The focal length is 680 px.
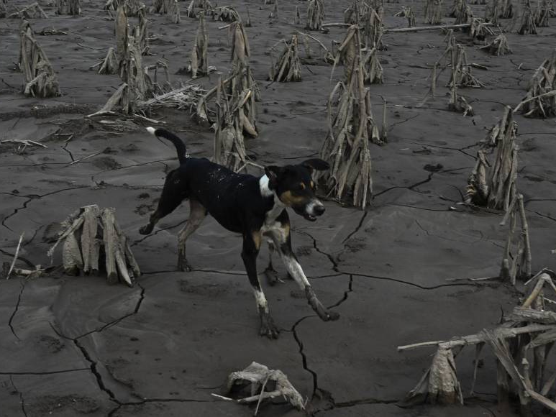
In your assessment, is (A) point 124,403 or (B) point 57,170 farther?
(B) point 57,170

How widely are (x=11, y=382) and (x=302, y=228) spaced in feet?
8.73

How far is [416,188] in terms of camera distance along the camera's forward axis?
20.6 feet

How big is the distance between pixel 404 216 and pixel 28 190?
331cm

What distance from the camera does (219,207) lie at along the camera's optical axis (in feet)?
14.1

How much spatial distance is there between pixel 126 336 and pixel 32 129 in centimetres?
437

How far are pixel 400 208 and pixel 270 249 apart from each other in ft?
5.28

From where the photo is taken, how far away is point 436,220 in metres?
5.63

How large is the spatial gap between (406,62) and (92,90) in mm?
5183

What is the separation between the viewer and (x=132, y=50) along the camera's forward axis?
7.75 metres

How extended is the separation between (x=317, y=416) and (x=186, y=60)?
8368 mm

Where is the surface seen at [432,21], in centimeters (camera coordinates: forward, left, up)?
(1444, -328, 396)

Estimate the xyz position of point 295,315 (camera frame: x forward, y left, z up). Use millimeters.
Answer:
(4217, -112, -668)

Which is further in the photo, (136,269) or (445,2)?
(445,2)

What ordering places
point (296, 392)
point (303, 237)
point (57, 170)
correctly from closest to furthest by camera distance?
point (296, 392) → point (303, 237) → point (57, 170)

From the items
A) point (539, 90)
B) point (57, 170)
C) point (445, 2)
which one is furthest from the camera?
point (445, 2)

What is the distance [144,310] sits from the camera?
4186 millimetres

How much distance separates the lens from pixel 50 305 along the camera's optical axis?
13.7 ft

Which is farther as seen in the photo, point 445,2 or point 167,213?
point 445,2

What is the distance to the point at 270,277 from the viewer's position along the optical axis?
4578mm

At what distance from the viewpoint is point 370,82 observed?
9.66 metres

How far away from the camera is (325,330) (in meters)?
4.05

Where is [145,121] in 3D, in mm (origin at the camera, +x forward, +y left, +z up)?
(7717, 1508, 996)
